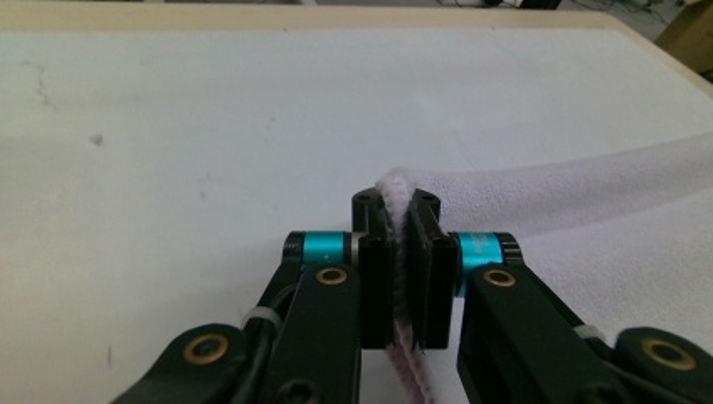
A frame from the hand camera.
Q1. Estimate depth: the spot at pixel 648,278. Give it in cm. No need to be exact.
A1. 19

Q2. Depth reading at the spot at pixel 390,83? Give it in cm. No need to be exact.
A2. 25

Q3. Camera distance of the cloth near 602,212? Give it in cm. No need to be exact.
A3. 21

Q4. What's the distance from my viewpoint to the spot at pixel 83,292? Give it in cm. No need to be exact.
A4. 13

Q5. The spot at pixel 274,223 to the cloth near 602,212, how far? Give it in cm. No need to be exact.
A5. 19

